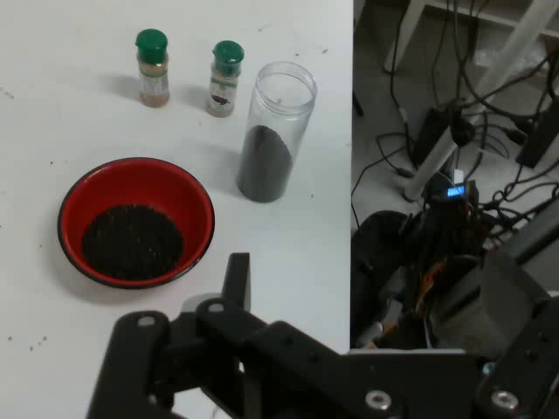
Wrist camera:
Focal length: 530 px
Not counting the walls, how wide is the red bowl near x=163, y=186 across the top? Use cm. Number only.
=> 14.4
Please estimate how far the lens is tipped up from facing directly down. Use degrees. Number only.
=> 31
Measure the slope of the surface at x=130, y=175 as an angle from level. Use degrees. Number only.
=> 67
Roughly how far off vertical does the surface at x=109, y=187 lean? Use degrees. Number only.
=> 24
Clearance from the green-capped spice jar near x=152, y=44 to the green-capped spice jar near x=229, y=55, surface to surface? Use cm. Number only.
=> 5.0
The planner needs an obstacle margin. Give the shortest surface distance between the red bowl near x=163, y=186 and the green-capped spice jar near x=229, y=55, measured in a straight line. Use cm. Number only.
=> 13.2
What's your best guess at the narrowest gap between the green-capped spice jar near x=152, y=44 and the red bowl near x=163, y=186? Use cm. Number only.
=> 12.2
